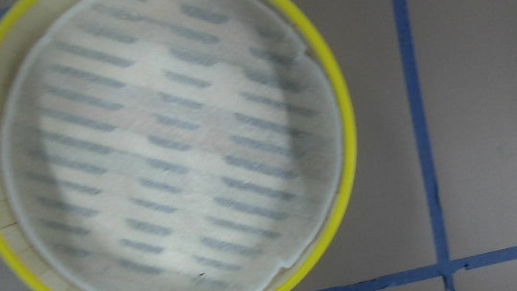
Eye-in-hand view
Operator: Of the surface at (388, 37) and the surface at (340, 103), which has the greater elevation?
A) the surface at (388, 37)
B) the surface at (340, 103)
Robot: B)
